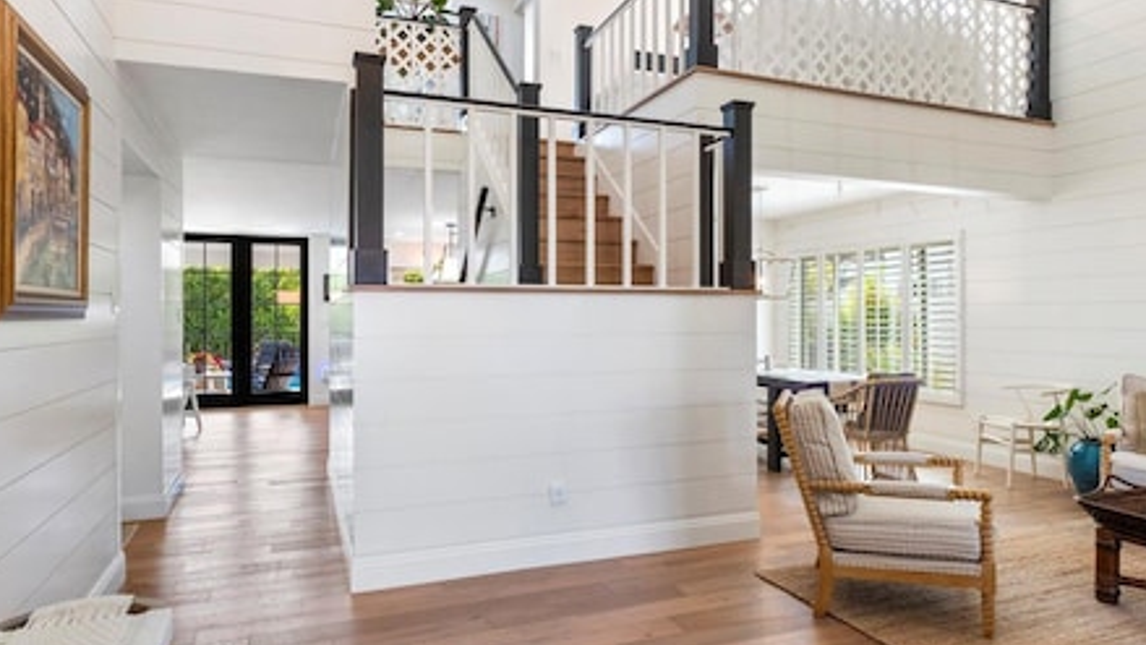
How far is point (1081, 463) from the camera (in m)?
5.016
